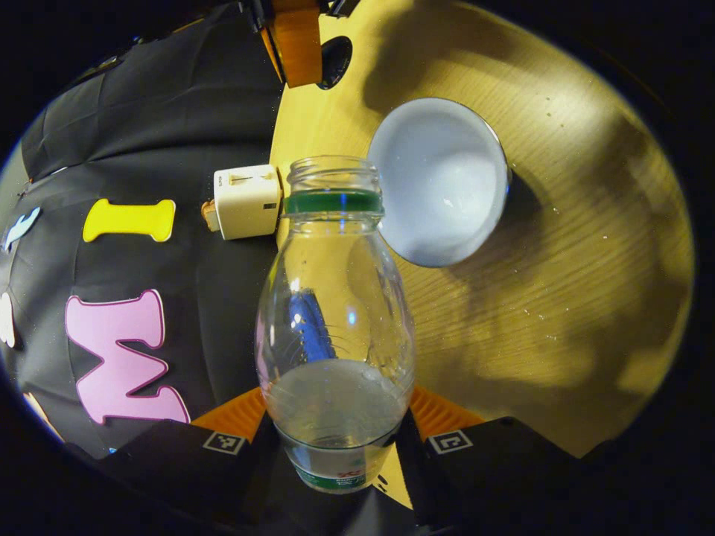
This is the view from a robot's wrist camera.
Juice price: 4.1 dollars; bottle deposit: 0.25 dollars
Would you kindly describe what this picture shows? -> A gripper holds a clear bottle containing some liquid above a wooden surface with a white bowl, beside a black cloth with a small toy toaster and colourful letters.
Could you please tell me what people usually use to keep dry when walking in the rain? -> An umbrella or raincoat
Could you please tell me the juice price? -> 4.1 dollars
Which one's nearer, the toaster at (246, 201) or the spot at (366, 240)? Use a full sentence. -> From the camera's viewpoint, the closer of the toaster at (246, 201) and the spot at (366, 240) is the spot at (366, 240).
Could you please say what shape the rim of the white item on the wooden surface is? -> Round
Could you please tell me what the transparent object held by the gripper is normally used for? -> Holding drinks or liquids
